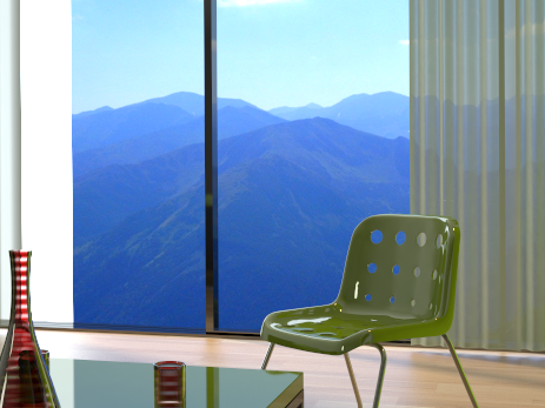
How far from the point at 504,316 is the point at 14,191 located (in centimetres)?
268

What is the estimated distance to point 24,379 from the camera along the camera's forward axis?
2107 mm

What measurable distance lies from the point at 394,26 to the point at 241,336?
6.68 m

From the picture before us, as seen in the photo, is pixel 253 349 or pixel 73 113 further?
pixel 73 113

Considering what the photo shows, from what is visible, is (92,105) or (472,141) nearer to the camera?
(472,141)

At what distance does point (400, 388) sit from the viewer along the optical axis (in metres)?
4.40

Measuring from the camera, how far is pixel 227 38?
1178cm

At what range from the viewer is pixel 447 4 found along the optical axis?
17.0 feet

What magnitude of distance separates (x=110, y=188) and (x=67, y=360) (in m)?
8.70

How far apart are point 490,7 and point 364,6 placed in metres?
6.59

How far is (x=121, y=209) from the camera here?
1170 cm

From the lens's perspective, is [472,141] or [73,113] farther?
[73,113]

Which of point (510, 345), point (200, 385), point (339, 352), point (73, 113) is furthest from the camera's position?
point (73, 113)

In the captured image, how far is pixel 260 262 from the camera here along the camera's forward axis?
11.8 metres

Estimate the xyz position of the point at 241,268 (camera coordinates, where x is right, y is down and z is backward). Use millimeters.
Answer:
(-351, 731, -11863)

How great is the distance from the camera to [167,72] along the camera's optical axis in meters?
11.8

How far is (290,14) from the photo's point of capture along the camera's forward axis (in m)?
11.7

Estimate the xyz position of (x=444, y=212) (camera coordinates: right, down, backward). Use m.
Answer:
(0.83, 0.04, -5.21)

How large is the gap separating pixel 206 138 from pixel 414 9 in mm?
1283

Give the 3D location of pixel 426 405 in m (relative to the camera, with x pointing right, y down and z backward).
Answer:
(0.58, 0.77, -4.10)

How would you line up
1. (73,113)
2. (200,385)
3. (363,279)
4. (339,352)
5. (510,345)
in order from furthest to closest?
(73,113)
(510,345)
(363,279)
(339,352)
(200,385)

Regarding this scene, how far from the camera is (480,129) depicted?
5200mm

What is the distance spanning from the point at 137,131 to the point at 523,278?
717cm
